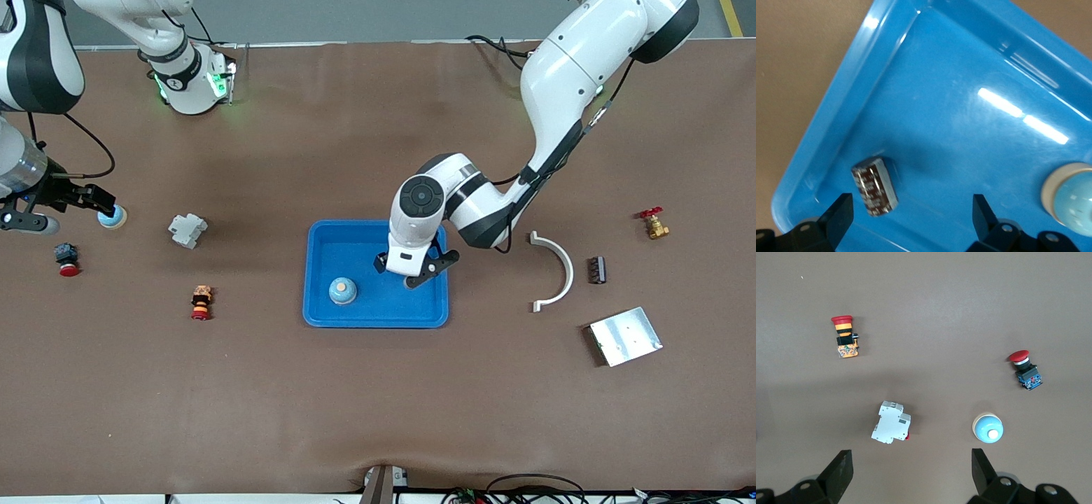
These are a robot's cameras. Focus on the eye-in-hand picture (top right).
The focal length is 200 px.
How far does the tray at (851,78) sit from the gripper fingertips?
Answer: 110 millimeters
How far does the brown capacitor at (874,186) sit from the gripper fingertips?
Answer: 36 millimeters
